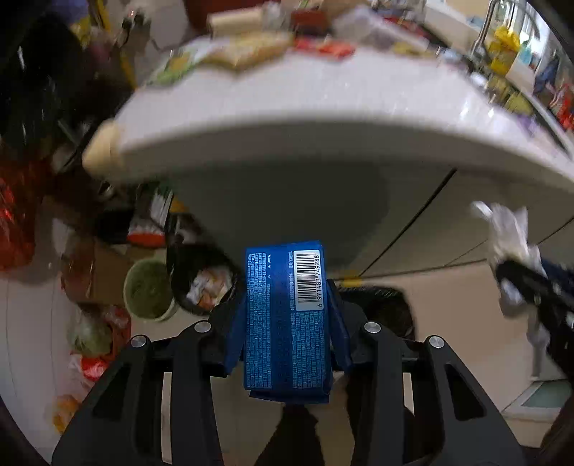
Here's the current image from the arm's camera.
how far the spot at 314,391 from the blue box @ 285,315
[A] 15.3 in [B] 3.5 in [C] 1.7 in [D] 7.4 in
[C] 1.7 in
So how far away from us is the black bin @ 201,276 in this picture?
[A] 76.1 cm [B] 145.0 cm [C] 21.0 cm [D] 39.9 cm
[A] 76.1 cm
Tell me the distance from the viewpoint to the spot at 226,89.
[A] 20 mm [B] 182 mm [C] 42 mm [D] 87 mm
[B] 182 mm
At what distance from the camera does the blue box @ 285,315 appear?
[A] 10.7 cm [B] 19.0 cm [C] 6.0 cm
[A] 10.7 cm
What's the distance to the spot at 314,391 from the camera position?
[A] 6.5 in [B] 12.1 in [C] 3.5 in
[C] 3.5 in
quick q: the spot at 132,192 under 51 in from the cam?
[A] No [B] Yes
[B] Yes
